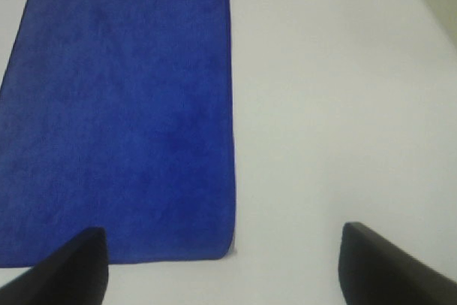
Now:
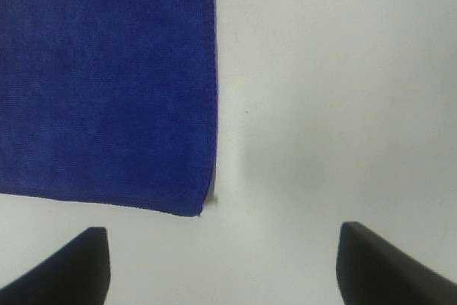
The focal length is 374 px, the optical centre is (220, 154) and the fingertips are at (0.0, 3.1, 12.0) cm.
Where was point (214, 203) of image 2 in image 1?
[234, 254]
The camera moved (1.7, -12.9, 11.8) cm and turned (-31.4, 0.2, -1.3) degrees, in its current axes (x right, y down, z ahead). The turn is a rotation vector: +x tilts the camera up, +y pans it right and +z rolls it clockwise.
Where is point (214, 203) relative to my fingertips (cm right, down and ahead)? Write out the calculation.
Same point in image 1: (234, 254)
Lens distortion: small
Without the rotation = (234, 254) rotated by (31.4, -0.2, 1.3) degrees = (233, 44)
Parallax in y = 44 - 203 = -159 px
Pixels from centre = 44 - 154 = -110 px
Depth = (focal length * move down - pixels from centre * move ahead) / parallax = (374 * (-12.9) - (-110) * 11.8) / (-159) = (-4824.6 - (-1298)) / (-159) = -3526.6 / (-159) = 22.2 cm
Right of the camera = (x - centre x) * depth / focal length = (214 - 220) * 22.2 / 374 = -0.4 cm
Down from the camera = (y - centre y) * depth / focal length = (203 - 154) * 22.2 / 374 = 2.9 cm
From the fingertips = (right, down, depth) - fingertips = (-0.4, 2.9, 22.2) - (0.0, 3.1, 12.0) = (-0.4, -0.2, 10.2) cm
Would the fingertips close on that exact spot? no
